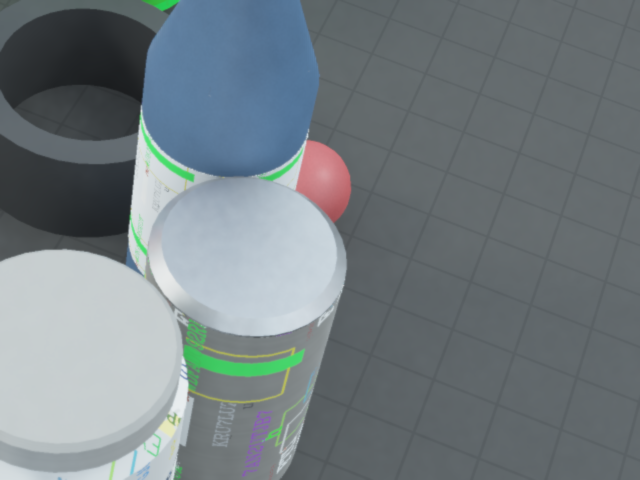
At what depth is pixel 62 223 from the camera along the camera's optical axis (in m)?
0.64

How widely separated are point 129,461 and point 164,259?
0.250 ft

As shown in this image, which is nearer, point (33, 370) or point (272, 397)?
point (33, 370)

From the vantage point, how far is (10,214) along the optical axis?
64.5cm

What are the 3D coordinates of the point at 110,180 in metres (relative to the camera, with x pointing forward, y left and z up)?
(0.618, 0.085, 0.024)

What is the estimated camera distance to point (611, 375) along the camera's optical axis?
0.65 meters

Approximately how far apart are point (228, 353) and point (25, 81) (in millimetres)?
236

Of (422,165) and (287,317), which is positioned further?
(422,165)

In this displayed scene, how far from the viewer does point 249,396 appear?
0.51 metres

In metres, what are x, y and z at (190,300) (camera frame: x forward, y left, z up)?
(0.485, 0.041, -0.019)

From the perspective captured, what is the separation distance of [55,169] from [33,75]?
84 mm

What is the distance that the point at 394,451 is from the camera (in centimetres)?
60.5

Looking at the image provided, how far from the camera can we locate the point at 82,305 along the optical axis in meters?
0.45

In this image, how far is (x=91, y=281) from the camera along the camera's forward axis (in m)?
0.46

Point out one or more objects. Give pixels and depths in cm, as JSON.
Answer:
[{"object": "can", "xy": [246, 318], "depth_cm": 48.3}]

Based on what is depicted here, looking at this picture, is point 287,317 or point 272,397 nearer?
point 287,317

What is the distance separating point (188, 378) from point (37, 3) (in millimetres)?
223

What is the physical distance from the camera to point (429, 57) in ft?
2.44
